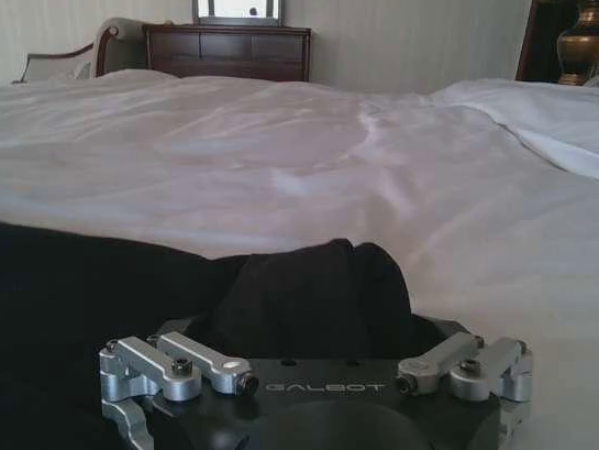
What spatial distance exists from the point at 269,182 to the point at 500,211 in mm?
204

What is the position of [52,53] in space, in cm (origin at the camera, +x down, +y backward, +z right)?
(-139.9, -343.3, -201.6)

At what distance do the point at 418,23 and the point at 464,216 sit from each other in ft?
10.860

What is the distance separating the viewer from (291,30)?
9.292 ft

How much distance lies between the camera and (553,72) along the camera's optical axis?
307.7 cm

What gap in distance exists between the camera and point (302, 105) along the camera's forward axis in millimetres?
972

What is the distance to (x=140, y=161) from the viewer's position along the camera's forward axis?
0.445 meters

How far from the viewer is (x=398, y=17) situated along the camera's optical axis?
10.484 feet

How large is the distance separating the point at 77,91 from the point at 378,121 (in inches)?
27.28

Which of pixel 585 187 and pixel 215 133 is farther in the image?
pixel 215 133

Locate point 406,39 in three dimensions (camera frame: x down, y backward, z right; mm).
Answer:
(-1401, -3249, 801)

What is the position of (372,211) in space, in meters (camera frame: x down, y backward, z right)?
(-0.011, -0.354, 0.059)

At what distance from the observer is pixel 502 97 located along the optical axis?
829 mm

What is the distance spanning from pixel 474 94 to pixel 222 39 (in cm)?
230.2

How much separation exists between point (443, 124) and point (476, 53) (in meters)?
2.985

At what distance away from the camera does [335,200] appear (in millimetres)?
376

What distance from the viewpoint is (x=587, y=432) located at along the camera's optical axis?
0.577 feet

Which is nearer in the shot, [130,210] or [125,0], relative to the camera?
[130,210]

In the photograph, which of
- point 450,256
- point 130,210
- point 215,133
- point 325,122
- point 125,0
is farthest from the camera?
point 125,0

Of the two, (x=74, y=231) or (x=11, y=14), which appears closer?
(x=74, y=231)

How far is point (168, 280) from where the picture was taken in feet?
0.811

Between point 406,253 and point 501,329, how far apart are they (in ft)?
0.285

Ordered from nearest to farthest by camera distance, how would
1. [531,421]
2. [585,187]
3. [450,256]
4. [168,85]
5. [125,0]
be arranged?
[531,421]
[450,256]
[585,187]
[168,85]
[125,0]
